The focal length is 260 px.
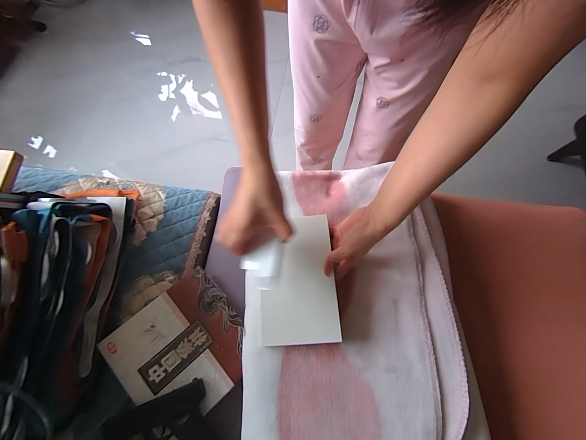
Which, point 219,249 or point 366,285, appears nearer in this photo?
point 366,285

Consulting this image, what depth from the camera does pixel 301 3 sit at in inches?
16.65

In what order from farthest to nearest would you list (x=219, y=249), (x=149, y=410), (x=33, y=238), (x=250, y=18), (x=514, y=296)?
(x=514, y=296), (x=219, y=249), (x=149, y=410), (x=33, y=238), (x=250, y=18)

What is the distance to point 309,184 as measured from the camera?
501mm

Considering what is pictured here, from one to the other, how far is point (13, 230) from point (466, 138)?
1.844 ft

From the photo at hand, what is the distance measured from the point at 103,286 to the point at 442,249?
59.3 cm

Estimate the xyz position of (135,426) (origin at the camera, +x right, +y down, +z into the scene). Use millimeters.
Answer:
(-229, 299, 381)

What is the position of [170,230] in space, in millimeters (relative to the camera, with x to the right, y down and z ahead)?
(-258, 22, 550)

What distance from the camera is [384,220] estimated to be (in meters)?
0.373

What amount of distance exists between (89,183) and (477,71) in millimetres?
724

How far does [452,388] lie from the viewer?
1.298ft

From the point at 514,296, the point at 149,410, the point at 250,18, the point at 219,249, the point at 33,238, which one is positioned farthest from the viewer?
the point at 514,296

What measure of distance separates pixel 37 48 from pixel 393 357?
6.828 feet

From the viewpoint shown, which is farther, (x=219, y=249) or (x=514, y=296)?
(x=514, y=296)

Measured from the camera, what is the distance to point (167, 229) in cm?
55.0

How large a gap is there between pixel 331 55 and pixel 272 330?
0.480 m

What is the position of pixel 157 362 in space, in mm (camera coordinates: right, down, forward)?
(-225, 236, 435)

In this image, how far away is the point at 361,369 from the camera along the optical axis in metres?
0.397

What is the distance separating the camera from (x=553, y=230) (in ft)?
2.196

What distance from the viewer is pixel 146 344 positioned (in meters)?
0.440

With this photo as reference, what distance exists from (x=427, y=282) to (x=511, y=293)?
16.02 inches

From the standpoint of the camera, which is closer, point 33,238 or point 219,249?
point 33,238

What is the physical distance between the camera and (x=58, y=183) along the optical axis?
589 mm
